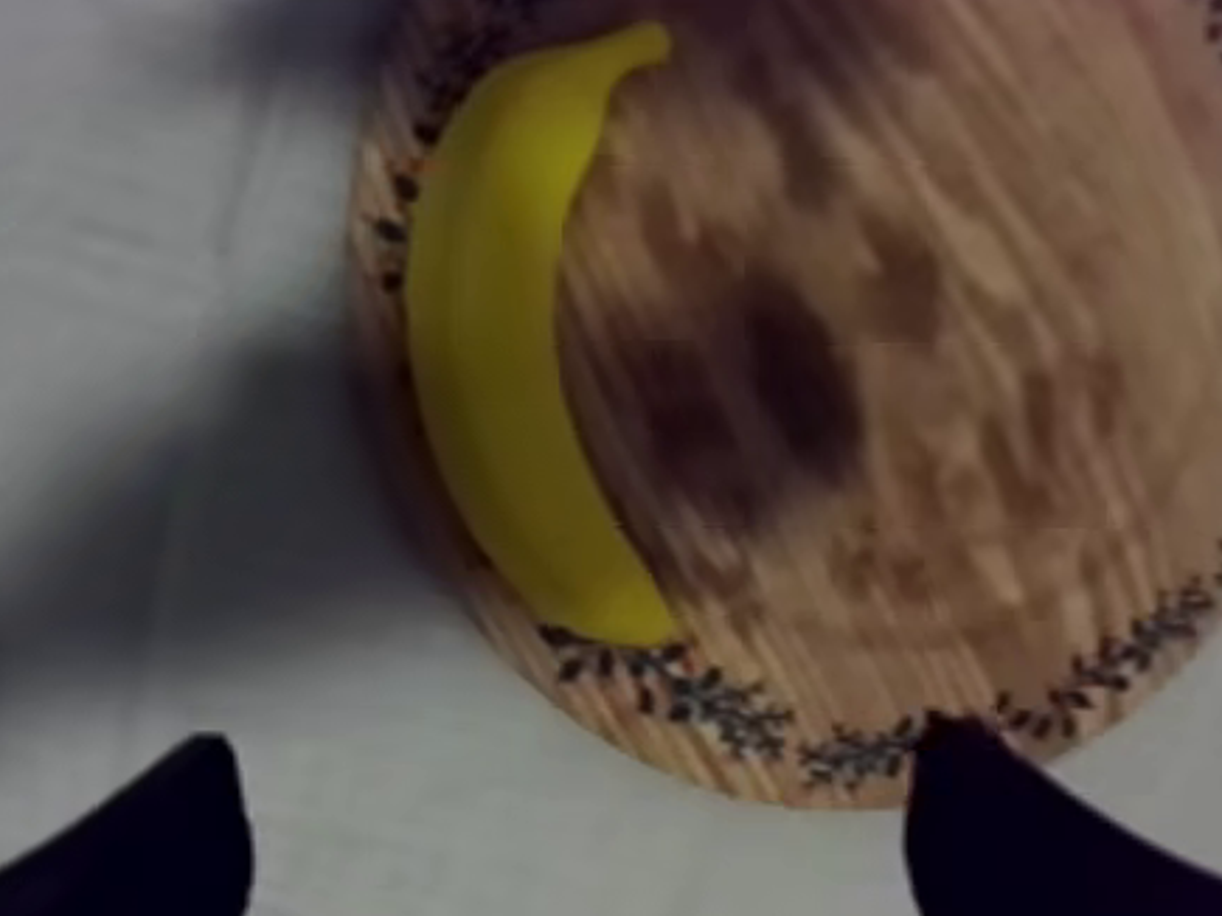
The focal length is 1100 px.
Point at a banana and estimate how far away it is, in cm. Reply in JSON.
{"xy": [509, 161], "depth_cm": 20.9}
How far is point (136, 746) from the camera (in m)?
0.264
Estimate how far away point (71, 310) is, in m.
0.234
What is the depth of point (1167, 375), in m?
0.292
